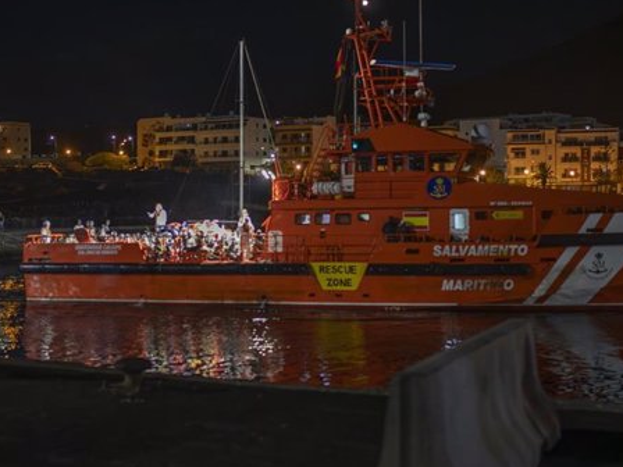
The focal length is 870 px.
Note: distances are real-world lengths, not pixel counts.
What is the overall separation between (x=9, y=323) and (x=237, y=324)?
5.77 metres

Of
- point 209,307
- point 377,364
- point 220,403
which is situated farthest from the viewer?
point 209,307

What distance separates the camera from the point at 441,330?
18772 mm

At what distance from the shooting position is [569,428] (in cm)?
549

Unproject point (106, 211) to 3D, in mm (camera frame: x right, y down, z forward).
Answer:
(-17462, -1835, 73464)

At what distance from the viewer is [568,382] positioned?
43.9 feet

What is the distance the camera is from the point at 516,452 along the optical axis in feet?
14.7

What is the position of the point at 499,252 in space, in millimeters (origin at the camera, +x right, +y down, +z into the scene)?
(4443, 442, 20517)

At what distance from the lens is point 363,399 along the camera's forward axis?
20.6 ft

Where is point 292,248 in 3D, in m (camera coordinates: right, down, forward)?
(-0.48, 0.37, 22.12)

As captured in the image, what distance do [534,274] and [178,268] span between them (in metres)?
9.12

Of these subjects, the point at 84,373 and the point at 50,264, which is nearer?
the point at 84,373

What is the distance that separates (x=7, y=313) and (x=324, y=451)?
64.5 feet

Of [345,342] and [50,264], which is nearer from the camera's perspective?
[345,342]

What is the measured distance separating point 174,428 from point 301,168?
18522 millimetres

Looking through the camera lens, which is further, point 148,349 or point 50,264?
point 50,264

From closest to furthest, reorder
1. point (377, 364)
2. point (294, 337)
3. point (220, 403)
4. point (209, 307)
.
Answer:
point (220, 403) → point (377, 364) → point (294, 337) → point (209, 307)

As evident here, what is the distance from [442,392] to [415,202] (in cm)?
1750

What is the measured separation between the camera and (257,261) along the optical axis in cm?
2247

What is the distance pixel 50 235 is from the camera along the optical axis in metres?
25.7

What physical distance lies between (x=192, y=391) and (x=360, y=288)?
15.0m

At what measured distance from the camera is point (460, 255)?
20738mm

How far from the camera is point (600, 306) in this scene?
20.4 meters
